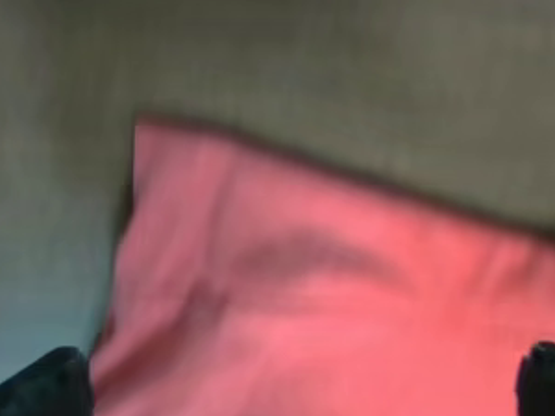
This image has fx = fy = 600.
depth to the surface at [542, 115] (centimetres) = 23
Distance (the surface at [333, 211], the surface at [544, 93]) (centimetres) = 10
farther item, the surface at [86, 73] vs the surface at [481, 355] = surface at [481, 355]
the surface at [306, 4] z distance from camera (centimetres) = 21
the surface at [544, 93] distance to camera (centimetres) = 23
